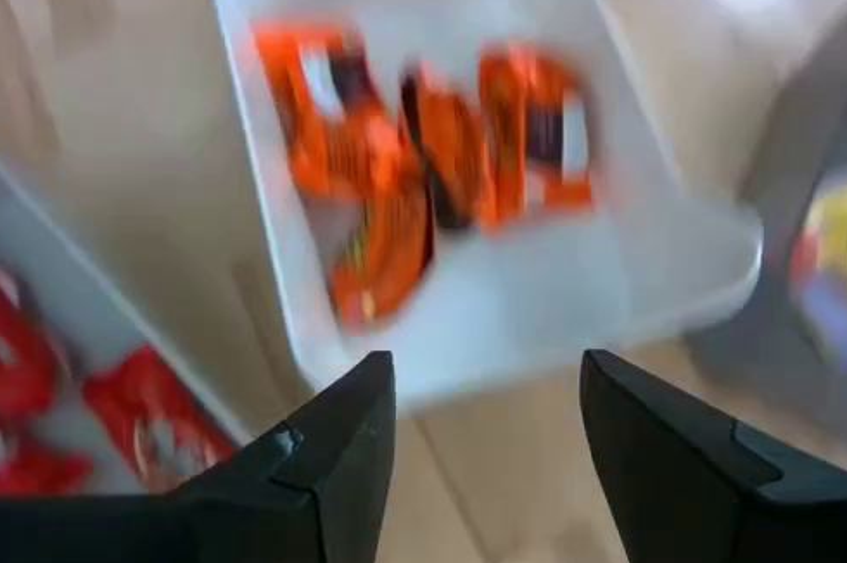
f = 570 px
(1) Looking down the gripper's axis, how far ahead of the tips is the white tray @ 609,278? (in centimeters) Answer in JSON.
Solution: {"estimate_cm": 12.9}
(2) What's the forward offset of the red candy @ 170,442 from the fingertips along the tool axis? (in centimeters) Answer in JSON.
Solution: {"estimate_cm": 7.0}
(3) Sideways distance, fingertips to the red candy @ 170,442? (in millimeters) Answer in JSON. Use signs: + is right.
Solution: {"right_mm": -110}
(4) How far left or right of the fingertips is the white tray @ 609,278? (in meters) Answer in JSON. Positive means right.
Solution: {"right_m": 0.056}
